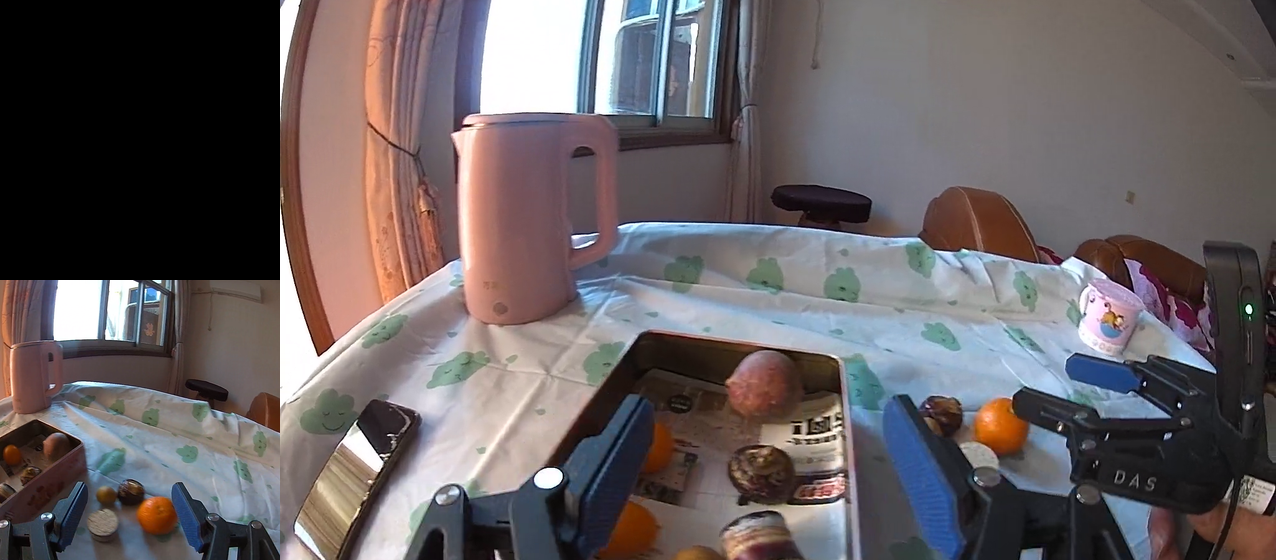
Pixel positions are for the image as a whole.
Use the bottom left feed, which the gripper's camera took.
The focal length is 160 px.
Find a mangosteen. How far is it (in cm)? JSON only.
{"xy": [131, 491], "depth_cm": 19.3}
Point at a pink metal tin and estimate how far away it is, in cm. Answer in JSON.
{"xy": [49, 487], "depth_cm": 18.2}
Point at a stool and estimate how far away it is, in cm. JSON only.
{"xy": [206, 392], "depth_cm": 172.2}
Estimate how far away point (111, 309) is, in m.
1.178
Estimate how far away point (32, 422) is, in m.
0.277
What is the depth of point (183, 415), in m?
0.360
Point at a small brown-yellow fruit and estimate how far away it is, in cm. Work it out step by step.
Pixel: (106, 494)
Edge pixels: (98, 489), (114, 502)
Apparent size = sqrt((114 - 98)^2 + (502 - 489)^2) = 21 px
Actual size ≈ 2.5 cm
Depth = focal length * actual size / apparent size = 160 * 2.5 / 21 = 19.0 cm
